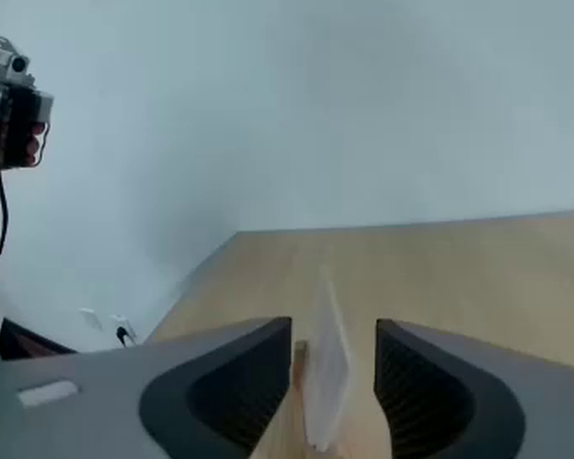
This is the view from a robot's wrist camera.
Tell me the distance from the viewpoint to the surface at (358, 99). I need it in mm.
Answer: 441 millimeters
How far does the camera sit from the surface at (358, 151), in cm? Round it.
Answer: 48 centimeters
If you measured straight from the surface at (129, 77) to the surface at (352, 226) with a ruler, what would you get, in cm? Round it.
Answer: 65 centimeters
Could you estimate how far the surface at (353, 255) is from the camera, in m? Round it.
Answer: 0.45 meters
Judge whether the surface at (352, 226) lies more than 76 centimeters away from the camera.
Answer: No
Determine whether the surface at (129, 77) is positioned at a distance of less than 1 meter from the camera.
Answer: Yes
